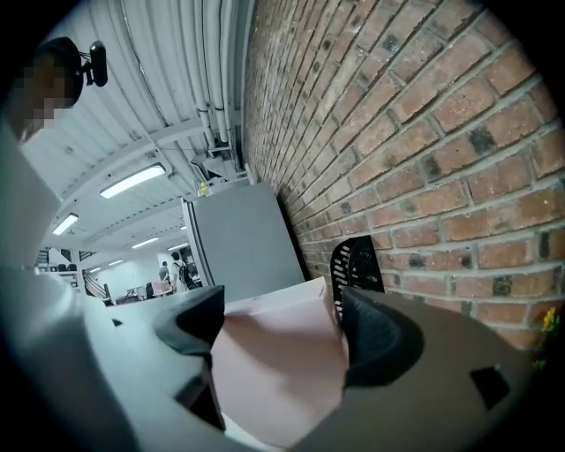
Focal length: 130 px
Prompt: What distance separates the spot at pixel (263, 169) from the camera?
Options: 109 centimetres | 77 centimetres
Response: 109 centimetres

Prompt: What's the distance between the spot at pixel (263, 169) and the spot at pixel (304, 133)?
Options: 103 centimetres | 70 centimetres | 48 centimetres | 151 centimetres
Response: 70 centimetres

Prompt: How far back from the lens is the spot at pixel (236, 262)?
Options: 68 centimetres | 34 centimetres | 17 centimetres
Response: 68 centimetres

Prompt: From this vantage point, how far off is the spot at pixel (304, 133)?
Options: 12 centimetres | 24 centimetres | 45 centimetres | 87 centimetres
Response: 45 centimetres

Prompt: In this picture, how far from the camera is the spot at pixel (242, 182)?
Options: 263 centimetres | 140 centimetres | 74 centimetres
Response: 140 centimetres

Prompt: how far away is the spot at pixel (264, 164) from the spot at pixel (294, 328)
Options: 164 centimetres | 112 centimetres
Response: 112 centimetres

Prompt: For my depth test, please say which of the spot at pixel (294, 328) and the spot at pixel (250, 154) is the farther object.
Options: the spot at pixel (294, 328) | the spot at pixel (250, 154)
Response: the spot at pixel (250, 154)

